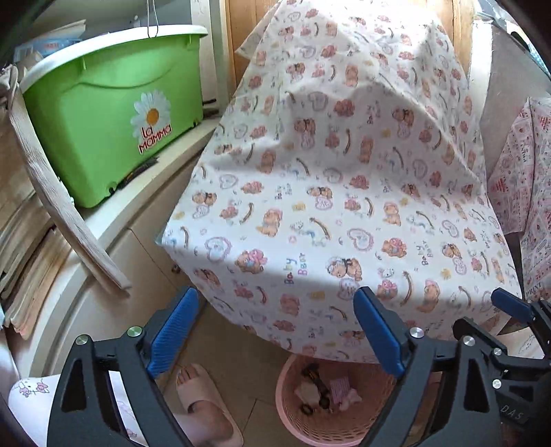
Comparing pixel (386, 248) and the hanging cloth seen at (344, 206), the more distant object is the hanging cloth seen at (344, 206).
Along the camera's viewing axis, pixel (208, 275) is 0.245 metres out.
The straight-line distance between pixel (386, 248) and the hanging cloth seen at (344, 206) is 0.083 metres.
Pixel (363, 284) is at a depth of 0.194 metres.
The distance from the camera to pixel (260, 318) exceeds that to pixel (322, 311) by 0.050 metres.
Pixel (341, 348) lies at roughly 0.276 metres from the camera.
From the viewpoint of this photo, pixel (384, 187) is 0.294 metres away.
